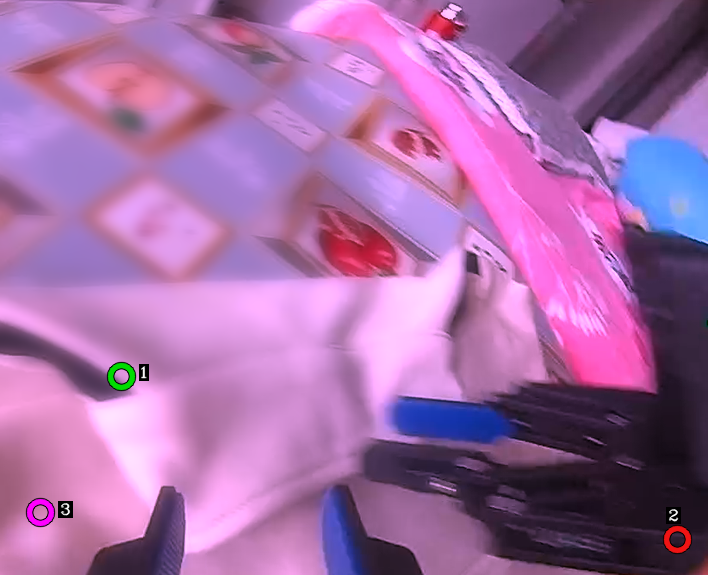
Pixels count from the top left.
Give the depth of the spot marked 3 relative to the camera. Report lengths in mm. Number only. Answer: 137
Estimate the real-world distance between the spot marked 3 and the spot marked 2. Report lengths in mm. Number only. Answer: 206
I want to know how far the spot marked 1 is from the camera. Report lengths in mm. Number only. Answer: 163
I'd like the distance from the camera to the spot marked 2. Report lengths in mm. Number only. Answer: 132
